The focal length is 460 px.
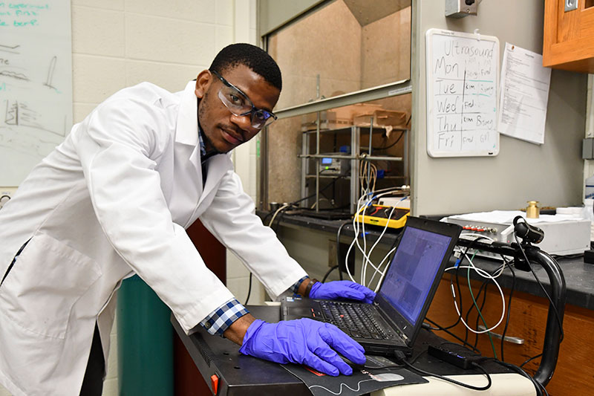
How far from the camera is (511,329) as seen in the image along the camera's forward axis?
1021 millimetres

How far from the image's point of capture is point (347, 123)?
2084 millimetres

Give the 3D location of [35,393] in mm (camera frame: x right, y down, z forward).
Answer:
(-716, 534, 1246)

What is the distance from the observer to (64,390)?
1278 millimetres

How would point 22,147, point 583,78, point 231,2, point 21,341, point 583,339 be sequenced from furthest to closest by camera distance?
point 231,2, point 22,147, point 583,78, point 21,341, point 583,339

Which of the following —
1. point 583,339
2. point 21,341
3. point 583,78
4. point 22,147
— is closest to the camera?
point 583,339

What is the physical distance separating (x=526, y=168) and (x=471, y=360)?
3.18 feet

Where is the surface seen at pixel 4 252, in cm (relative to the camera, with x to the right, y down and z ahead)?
(-78, 14, 122)

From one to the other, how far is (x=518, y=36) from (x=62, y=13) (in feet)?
5.97

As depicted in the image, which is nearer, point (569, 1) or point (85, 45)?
point (569, 1)

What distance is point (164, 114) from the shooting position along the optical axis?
1.15 metres

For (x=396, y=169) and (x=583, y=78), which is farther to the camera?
(x=396, y=169)

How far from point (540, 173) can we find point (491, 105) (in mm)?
335

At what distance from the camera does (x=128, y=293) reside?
180cm

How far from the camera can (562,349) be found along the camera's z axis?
0.91 metres

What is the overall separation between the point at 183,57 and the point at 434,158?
56.5 inches

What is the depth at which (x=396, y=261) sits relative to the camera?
3.38ft

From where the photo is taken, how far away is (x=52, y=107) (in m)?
1.99

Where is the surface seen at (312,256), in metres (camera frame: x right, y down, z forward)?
(0.07, 0.27, 2.07)

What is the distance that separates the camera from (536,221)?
109 centimetres

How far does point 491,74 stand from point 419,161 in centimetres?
39

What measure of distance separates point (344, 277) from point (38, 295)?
1.06 metres

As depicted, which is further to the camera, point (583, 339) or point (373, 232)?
point (373, 232)
